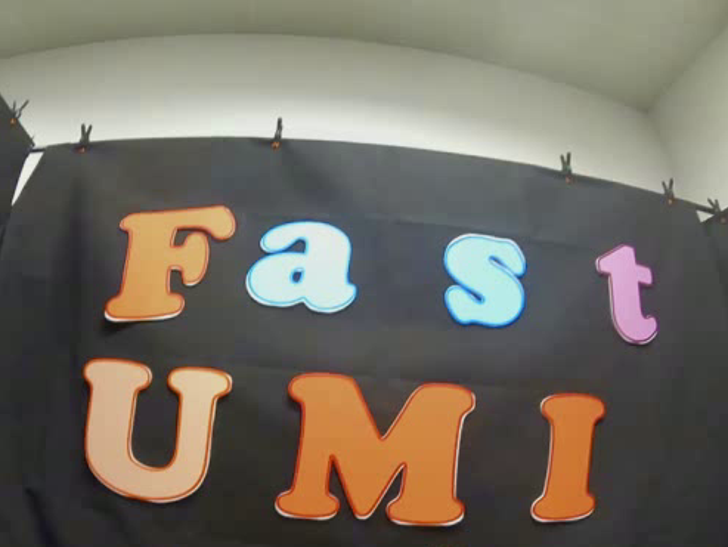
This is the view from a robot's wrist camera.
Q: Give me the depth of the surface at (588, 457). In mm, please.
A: Around 788 mm.
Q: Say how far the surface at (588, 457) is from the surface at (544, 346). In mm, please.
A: Somewhere around 274 mm.
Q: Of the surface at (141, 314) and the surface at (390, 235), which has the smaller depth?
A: Closer: the surface at (141, 314)
